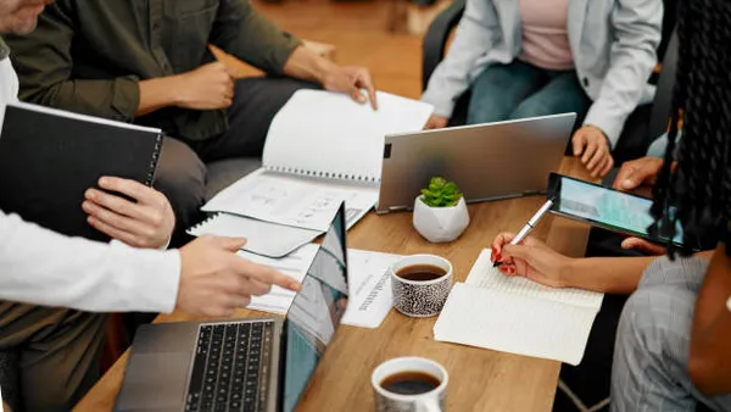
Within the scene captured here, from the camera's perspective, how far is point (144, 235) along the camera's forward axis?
116cm

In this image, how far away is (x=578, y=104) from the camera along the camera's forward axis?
1.88 metres

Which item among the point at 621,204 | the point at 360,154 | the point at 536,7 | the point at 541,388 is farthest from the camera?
the point at 536,7

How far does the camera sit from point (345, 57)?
405cm

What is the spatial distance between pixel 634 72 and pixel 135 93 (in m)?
1.09

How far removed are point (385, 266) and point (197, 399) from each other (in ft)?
1.30

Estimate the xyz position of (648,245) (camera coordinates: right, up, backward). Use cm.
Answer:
(46, -6, -128)

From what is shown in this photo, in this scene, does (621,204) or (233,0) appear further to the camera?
(233,0)

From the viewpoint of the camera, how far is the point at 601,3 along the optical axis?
176 cm

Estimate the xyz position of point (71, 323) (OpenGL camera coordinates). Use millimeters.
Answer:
(-476, -190, -1284)

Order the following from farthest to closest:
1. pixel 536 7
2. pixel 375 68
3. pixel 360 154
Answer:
pixel 375 68 > pixel 536 7 > pixel 360 154

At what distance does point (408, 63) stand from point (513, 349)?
3001mm

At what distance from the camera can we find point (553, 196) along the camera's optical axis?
1315mm

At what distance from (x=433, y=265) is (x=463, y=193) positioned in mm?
320

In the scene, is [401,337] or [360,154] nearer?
[401,337]

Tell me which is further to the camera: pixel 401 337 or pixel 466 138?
pixel 466 138

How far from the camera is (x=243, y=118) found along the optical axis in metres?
1.95

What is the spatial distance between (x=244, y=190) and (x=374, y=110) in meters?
0.34

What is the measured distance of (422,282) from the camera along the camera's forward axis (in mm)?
1090

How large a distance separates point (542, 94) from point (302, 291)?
3.56 feet

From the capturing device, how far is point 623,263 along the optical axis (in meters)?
1.17

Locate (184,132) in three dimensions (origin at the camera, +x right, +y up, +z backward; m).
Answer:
(-0.43, 0.17, -1.87)

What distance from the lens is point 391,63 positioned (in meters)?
3.92
